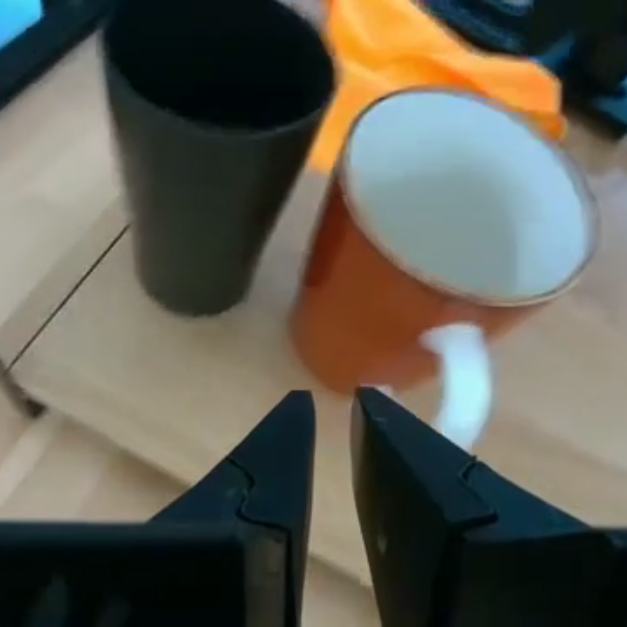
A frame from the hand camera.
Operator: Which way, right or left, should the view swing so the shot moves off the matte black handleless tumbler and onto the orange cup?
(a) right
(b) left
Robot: (a)
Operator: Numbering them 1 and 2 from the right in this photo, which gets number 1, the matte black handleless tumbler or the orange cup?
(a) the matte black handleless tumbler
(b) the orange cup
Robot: (b)
